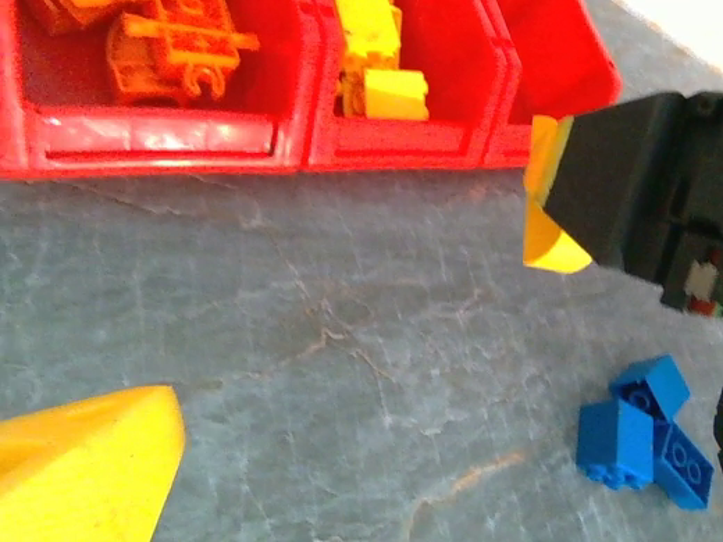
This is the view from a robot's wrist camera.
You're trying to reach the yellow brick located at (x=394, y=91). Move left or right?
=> left
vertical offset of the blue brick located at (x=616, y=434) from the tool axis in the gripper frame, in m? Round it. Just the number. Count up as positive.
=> -0.19
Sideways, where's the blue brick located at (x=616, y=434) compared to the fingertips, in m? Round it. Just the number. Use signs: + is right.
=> +0.10
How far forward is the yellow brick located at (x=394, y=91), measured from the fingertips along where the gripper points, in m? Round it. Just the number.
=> 0.24
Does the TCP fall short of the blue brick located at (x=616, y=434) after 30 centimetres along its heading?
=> No.
